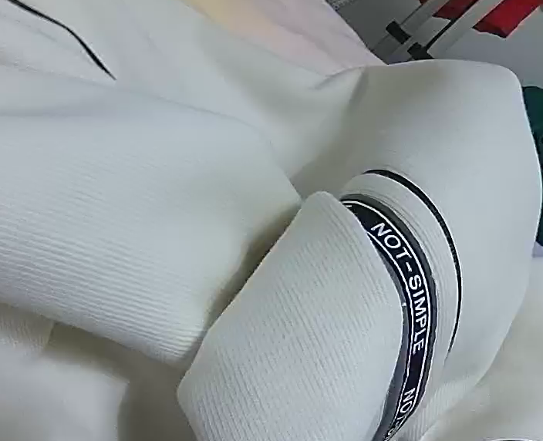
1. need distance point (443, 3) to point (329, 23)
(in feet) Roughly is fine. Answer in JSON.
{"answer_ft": 3}
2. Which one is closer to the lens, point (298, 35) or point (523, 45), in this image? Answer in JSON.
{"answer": "point (298, 35)"}
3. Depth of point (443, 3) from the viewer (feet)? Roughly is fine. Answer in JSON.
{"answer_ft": 4}
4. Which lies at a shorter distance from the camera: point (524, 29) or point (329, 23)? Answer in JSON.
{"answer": "point (329, 23)"}
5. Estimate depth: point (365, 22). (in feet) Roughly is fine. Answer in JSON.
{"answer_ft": 5}
